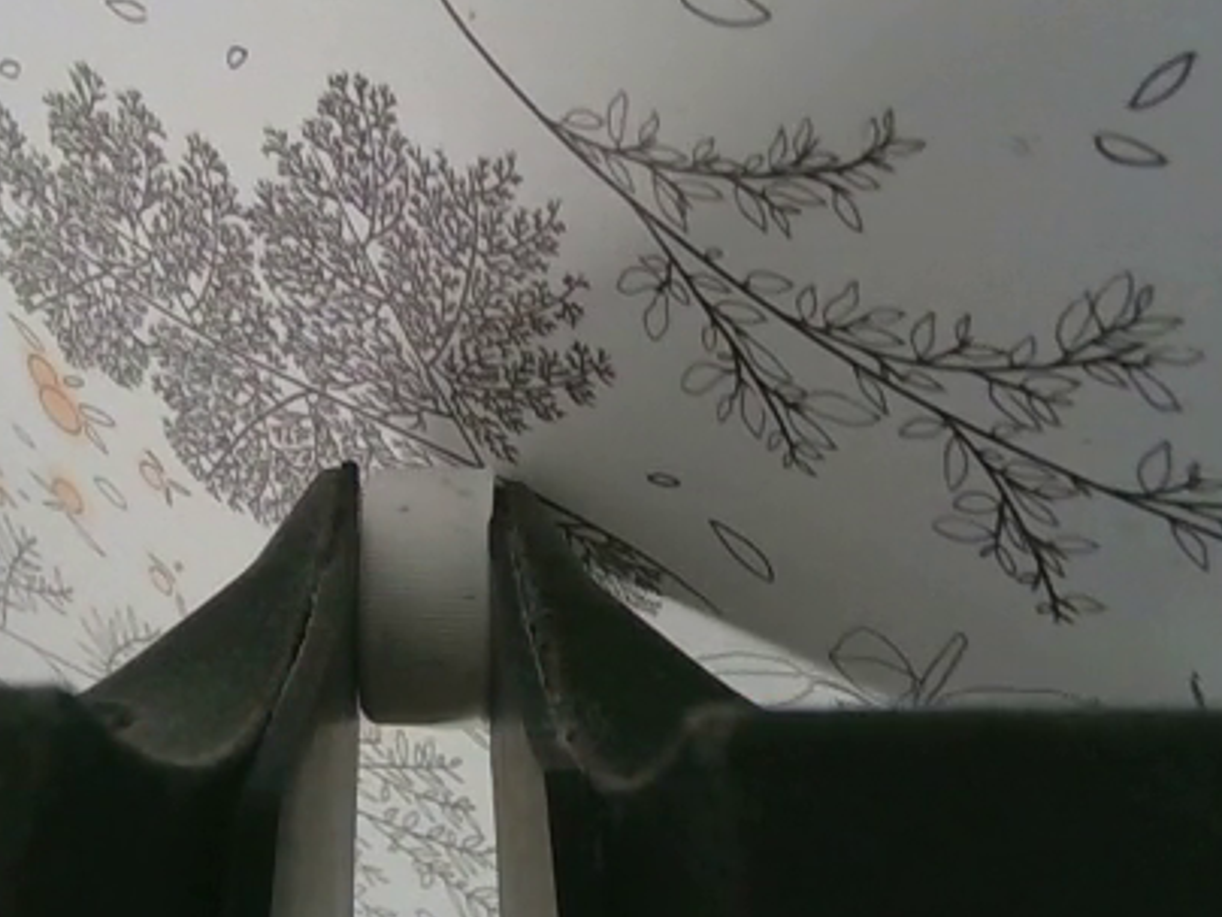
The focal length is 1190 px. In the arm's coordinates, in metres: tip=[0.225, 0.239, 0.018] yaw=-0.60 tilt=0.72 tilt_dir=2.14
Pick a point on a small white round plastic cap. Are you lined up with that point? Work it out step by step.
Small white round plastic cap: pixel (431, 588)
Where the gripper would land, going straight down: (461, 476)
Offset right in the image ~ 0.012 m (as if seen from straight overhead; perspective puts the point's pixel left of the landing spot)
Offset up in the image ~ 0.005 m (as if seen from straight overhead; perspective puts the point's pixel below the landing spot)
Image right, in the arm's axes = (cos(yaw), sin(yaw)) = (cos(-0.60), sin(-0.60)) = (0.825, -0.565)
Image up, in the arm's axes = (-sin(yaw), cos(yaw)) = (0.565, 0.825)
Move = offset right * image right + offset up * image up = 0.012 * (0.825, -0.565) + 0.005 * (0.565, 0.825) = (0.013, -0.003) m
Goal = tip + move = (0.225, 0.239) + (0.013, -0.003) = (0.238, 0.236) m
Distance to move = sqrt(0.013**2 + (-0.003)**2) = 0.013 m
Lined up (within 0.02 m)? 0.013 < 0.02, so yes
